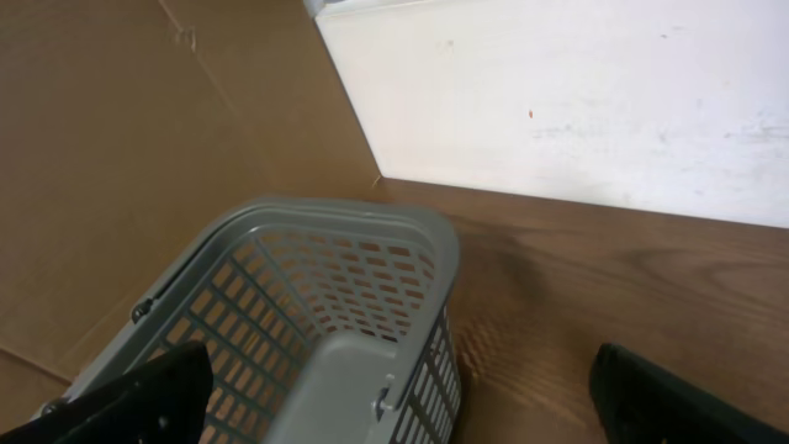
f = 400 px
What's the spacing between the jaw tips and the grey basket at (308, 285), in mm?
Around 447 millimeters
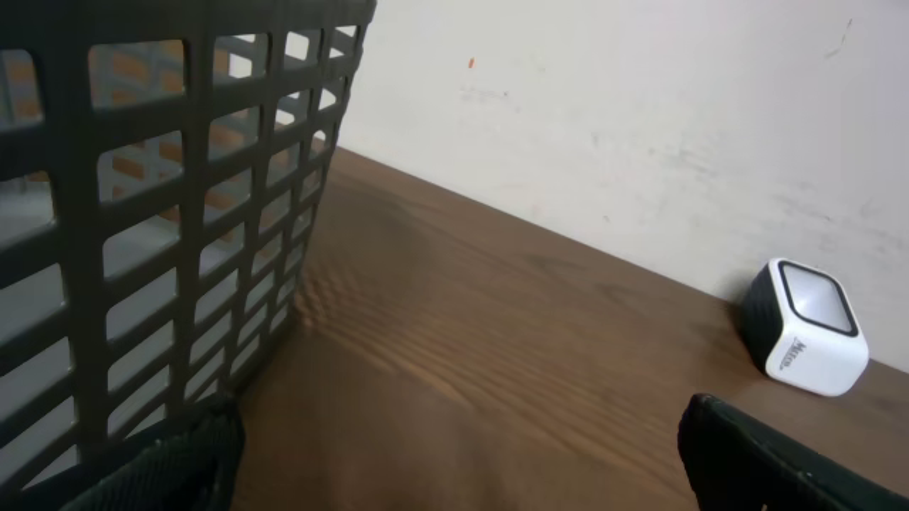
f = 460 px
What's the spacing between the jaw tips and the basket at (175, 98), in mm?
Around 100 millimeters
